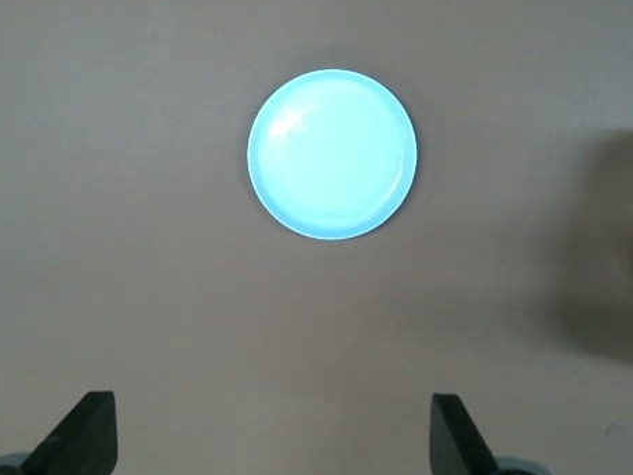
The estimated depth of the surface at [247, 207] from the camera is 61.7 cm.
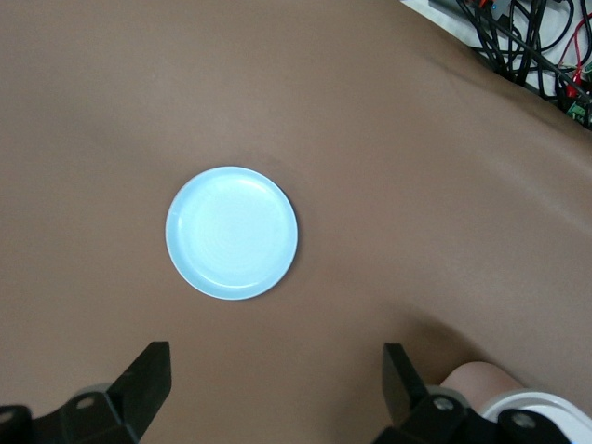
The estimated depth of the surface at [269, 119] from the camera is 50.9 cm.
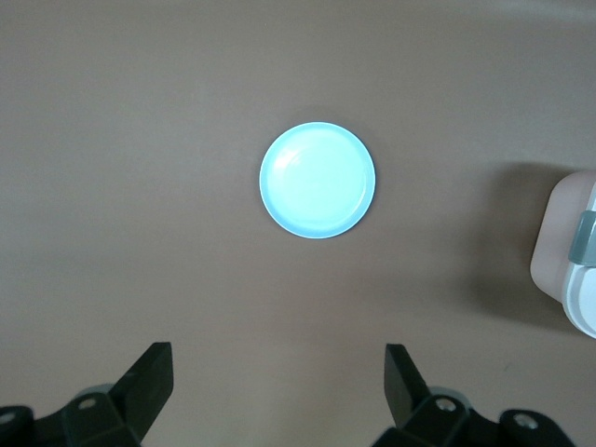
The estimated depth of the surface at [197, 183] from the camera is 61.5 cm.
